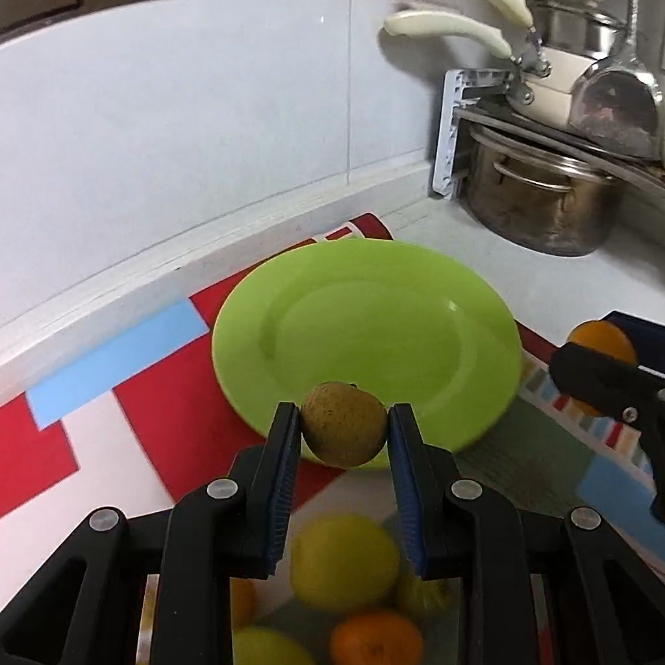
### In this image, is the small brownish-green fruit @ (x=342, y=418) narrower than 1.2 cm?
No

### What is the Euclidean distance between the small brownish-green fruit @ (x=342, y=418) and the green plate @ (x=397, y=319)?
Approx. 202 mm

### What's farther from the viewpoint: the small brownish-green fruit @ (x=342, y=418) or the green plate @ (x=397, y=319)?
The green plate

